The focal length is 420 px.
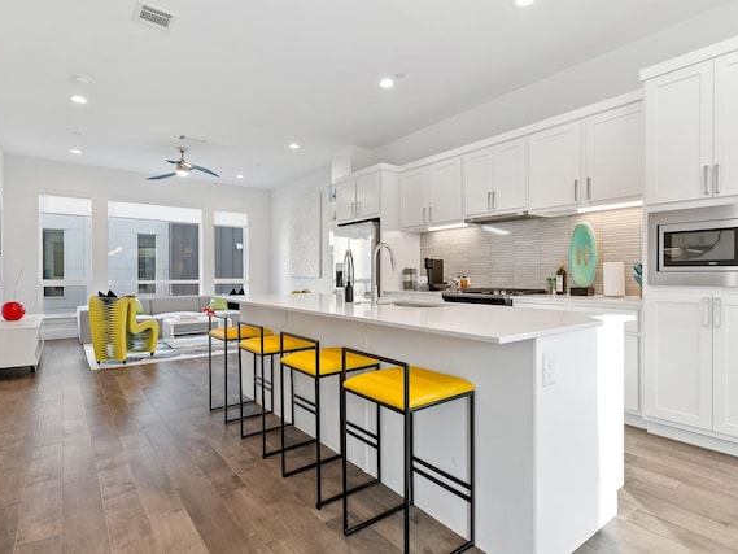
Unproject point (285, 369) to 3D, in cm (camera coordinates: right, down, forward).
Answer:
(-62, 69, 317)

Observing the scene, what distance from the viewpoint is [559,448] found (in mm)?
1597

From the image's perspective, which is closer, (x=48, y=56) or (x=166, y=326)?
(x=48, y=56)

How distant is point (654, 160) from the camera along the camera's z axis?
2784mm

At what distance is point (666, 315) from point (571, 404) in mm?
1614

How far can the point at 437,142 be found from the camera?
17.0 ft

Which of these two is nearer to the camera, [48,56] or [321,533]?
[321,533]

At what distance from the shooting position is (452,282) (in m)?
4.86

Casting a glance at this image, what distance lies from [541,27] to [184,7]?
2.59 metres

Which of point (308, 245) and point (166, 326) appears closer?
point (166, 326)

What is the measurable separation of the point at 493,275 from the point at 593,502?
2996mm

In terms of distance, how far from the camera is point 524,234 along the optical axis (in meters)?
4.27

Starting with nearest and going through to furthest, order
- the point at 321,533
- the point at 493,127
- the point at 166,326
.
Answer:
the point at 321,533, the point at 493,127, the point at 166,326

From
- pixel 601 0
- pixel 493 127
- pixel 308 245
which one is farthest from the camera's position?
pixel 308 245

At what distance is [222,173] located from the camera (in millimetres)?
7988

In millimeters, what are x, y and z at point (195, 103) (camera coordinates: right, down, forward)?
(-1897, -1900, 4650)

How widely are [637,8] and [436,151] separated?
8.26 feet

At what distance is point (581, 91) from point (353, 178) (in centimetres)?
296

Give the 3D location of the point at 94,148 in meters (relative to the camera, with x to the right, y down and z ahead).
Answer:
(-4.14, -1.93, 6.44)

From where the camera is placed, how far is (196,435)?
9.71ft

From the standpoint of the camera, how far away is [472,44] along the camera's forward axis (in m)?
3.40

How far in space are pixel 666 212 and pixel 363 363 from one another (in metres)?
2.26

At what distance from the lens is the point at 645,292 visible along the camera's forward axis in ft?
9.35
